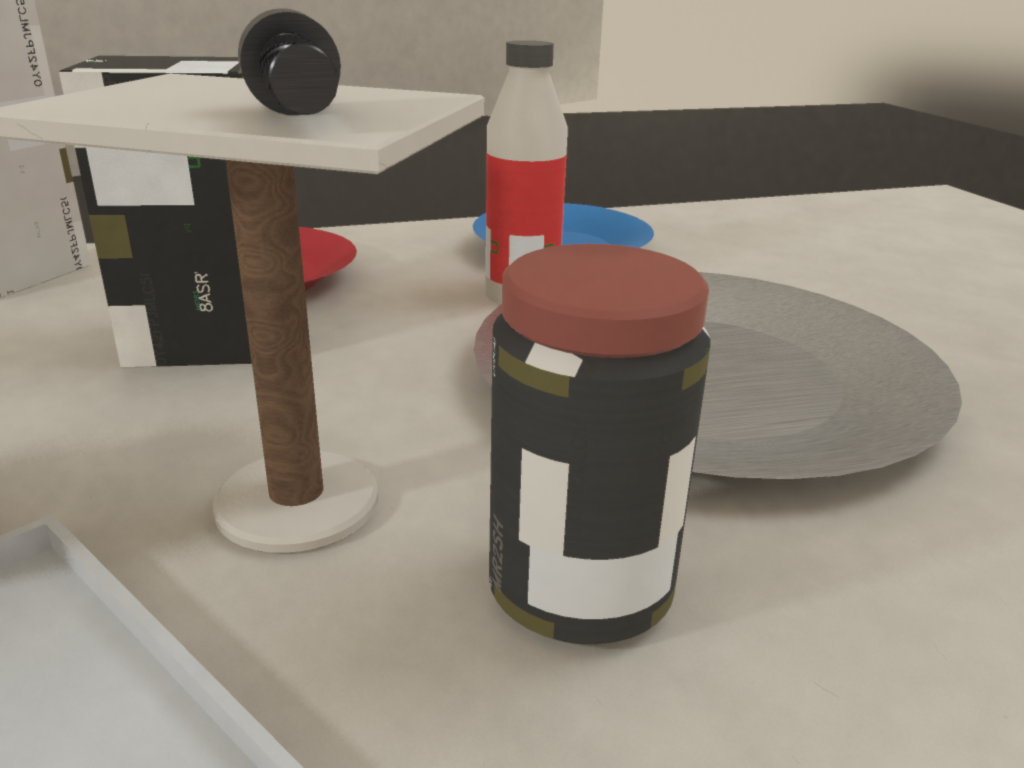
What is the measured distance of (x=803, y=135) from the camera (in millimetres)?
4745

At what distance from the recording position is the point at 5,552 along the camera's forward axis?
1.072 ft

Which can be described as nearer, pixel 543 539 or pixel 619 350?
pixel 619 350

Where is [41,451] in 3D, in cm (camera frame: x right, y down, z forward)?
(-22.7, 3.3, 40.9)

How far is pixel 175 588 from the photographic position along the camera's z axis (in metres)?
0.325

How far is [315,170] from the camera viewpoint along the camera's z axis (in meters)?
3.746

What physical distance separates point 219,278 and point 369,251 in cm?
22.4

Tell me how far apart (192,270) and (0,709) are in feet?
0.852

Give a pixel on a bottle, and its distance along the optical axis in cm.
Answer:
(524,163), 54.1 cm

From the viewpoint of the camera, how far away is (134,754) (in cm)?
25.5

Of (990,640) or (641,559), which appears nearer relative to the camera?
(641,559)

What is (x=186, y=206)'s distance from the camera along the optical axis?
1.482ft

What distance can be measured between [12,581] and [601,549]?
0.224 m

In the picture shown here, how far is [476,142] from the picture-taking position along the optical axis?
4362 mm

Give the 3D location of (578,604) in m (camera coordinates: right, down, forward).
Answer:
(0.023, 0.075, 0.288)

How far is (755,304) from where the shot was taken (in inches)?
22.48

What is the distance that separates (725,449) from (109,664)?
274 millimetres

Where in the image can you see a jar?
(593, 437)

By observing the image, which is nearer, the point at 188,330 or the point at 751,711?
the point at 751,711
